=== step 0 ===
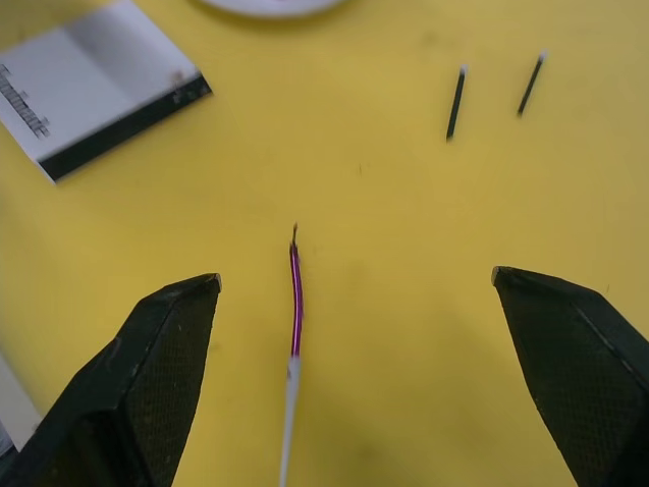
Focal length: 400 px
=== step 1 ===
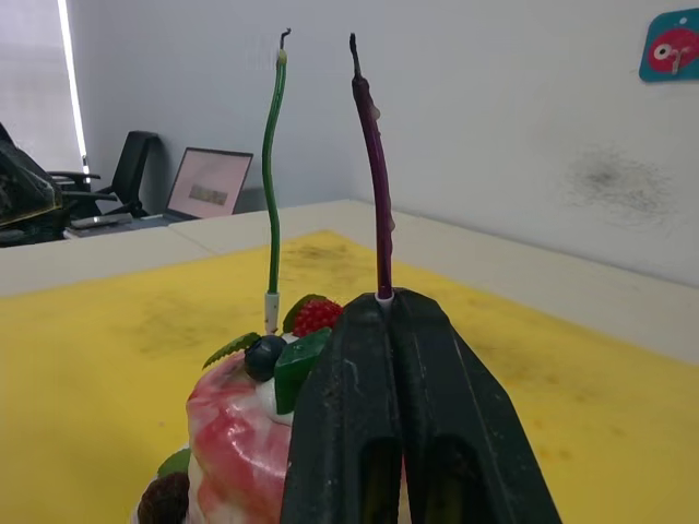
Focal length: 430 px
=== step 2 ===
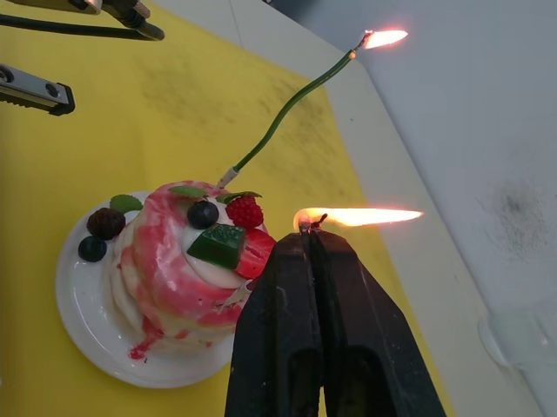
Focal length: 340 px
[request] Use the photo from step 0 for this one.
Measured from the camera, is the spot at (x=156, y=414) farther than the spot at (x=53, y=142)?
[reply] no
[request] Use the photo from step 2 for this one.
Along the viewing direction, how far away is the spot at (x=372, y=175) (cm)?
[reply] 50 centimeters from the camera.
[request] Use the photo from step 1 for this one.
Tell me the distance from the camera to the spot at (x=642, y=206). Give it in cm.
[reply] I'd say 52 centimeters.
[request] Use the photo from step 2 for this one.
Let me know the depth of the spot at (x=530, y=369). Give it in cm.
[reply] The depth is 47 centimeters.
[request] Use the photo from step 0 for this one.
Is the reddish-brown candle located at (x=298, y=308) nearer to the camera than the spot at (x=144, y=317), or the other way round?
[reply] The spot at (x=144, y=317), it seems.
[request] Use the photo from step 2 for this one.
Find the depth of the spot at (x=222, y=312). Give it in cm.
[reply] It's 16 centimeters away.
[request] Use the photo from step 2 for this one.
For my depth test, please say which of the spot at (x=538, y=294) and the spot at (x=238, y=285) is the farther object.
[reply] I'd go with the spot at (x=538, y=294).
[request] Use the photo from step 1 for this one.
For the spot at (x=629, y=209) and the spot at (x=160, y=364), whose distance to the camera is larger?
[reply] The more distant is the spot at (x=629, y=209).
